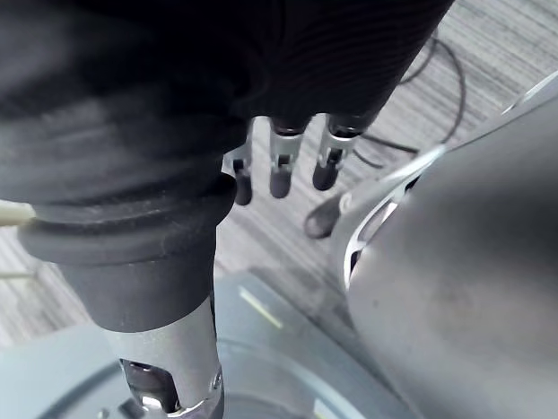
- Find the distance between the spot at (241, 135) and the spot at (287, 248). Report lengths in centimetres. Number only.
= 56.4
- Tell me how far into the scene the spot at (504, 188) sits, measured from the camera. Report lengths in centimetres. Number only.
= 11.1
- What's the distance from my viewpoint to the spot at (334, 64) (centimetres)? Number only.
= 7.0
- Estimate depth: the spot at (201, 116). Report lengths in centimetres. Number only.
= 5.2
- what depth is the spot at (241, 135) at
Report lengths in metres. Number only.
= 0.065
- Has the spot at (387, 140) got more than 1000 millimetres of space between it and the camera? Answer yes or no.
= No
